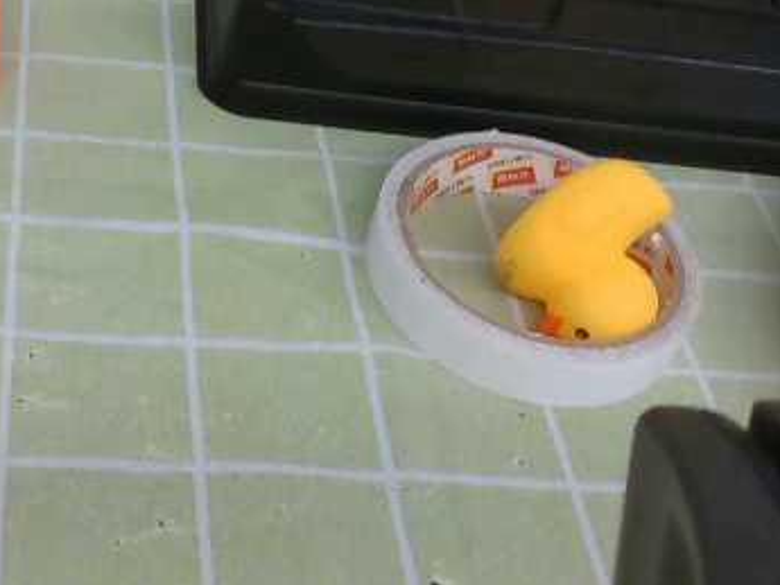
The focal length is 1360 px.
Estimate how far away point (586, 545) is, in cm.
34.7
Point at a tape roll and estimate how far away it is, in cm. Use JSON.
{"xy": [530, 367], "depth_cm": 37.4}
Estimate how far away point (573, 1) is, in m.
0.506
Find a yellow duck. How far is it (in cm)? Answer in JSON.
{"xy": [564, 260], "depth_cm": 38.7}
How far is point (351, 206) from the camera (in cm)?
43.6
